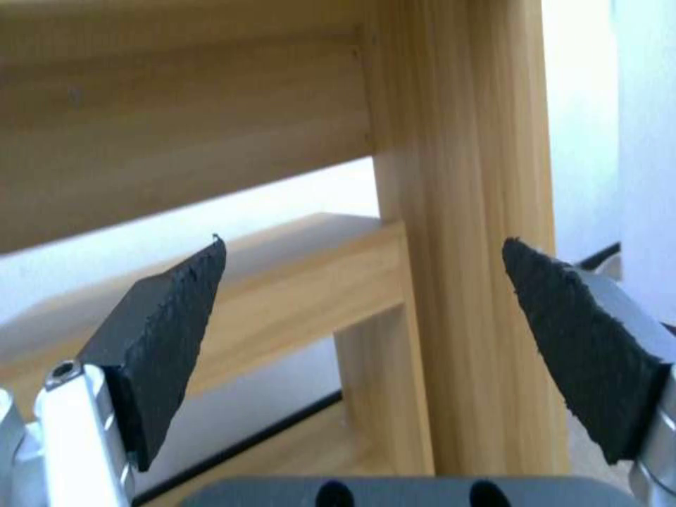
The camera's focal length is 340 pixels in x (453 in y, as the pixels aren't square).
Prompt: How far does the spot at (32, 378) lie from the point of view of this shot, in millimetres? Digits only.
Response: 312

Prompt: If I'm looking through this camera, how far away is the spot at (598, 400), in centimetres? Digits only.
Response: 8.3

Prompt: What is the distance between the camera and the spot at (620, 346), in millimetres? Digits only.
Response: 77

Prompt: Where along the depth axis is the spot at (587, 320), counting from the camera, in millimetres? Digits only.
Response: 86

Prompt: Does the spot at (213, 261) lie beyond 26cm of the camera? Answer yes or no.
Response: no

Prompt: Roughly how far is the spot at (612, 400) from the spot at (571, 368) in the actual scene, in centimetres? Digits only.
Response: 1.3

